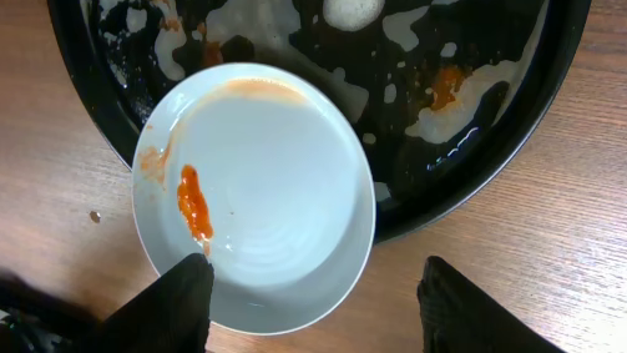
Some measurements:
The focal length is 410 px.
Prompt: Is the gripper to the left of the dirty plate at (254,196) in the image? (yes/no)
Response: no

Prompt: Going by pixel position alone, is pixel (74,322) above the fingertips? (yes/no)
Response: No.

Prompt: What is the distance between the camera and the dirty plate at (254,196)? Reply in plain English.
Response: Its depth is about 294 millimetres.

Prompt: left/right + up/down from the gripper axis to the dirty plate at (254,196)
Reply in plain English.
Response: It's 43 millimetres left and 97 millimetres down.

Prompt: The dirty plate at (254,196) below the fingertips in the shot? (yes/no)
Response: No.

